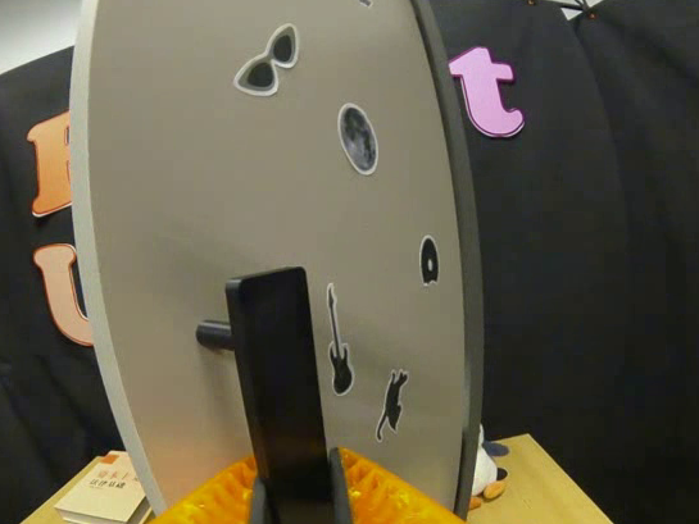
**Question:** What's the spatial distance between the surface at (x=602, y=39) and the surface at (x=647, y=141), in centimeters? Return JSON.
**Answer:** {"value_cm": 34.8}

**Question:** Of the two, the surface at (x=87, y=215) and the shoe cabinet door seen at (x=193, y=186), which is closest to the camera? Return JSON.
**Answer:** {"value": "surface at (x=87, y=215)"}

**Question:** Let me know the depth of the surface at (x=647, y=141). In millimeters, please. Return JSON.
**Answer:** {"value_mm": 806}

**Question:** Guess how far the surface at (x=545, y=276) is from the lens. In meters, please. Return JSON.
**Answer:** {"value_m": 0.874}

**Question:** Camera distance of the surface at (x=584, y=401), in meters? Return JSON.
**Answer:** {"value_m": 0.871}

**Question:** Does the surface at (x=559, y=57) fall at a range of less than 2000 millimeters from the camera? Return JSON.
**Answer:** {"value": true}

